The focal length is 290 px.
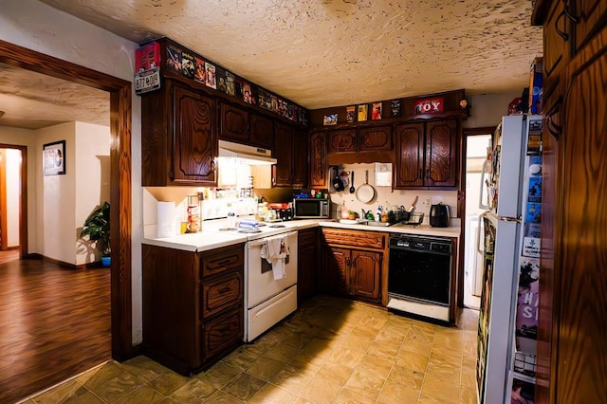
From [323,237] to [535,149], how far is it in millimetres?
2576

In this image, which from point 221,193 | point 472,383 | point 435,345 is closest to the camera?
point 472,383

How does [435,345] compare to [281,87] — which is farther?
[281,87]

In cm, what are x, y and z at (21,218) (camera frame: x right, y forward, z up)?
(-514, 529, -30)

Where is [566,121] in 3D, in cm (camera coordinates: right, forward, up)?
(71, 79, 22)

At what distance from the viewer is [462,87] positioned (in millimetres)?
3096

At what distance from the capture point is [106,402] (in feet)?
5.99

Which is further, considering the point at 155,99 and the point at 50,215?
the point at 50,215

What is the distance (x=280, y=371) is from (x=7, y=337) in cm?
248

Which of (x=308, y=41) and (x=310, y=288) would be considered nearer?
(x=308, y=41)

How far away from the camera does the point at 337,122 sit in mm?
3895

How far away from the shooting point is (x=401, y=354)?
95.3 inches

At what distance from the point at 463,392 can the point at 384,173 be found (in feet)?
8.16

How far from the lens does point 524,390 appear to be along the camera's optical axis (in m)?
1.34

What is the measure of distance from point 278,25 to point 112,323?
2555 millimetres

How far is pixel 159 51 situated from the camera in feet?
7.07

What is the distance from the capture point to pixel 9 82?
115 inches

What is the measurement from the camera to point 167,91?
7.16 feet

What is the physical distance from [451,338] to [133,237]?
293 centimetres

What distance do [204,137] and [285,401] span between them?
2.07 metres

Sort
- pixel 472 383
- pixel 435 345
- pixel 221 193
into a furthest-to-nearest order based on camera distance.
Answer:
pixel 221 193
pixel 435 345
pixel 472 383

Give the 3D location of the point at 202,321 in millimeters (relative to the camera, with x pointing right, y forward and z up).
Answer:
(-741, 2129, -881)

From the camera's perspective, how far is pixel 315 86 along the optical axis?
314 cm
